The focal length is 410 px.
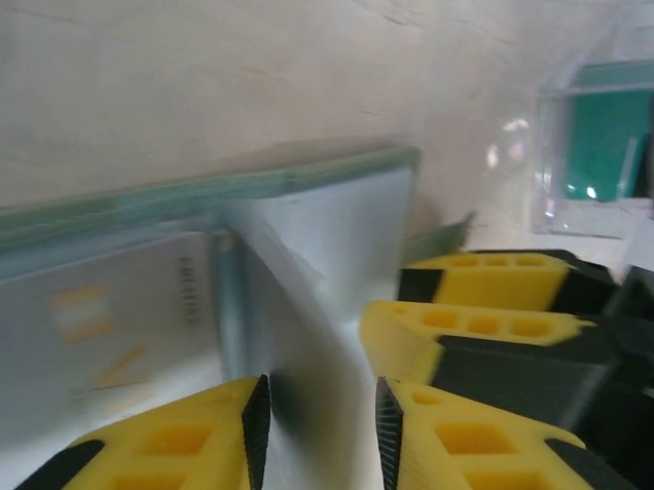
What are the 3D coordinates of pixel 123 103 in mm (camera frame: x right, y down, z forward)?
(-41, -28, 79)

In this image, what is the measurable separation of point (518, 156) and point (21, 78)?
0.21 m

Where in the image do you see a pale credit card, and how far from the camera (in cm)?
(105,311), 8.3 cm

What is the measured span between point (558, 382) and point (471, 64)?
11.8 cm

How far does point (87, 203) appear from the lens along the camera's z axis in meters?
0.08

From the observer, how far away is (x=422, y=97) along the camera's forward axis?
14.1 cm

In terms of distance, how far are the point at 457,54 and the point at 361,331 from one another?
0.344ft

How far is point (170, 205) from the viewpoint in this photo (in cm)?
9.0

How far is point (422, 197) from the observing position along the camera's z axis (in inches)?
6.48

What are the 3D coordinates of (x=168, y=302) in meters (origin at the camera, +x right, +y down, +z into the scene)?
(-0.037, 0.013, 0.093)

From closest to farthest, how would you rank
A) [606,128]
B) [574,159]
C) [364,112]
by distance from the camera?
[364,112] < [606,128] < [574,159]

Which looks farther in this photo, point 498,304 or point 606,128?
point 606,128

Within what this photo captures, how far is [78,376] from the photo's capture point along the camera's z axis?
8.3 centimetres

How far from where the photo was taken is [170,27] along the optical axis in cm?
8.0

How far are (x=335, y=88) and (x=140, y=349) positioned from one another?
0.09 metres

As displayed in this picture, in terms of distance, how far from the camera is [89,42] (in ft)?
0.24

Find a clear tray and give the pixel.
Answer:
(593, 142)

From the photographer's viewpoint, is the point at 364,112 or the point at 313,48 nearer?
the point at 313,48

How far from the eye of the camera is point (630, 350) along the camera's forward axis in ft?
0.30
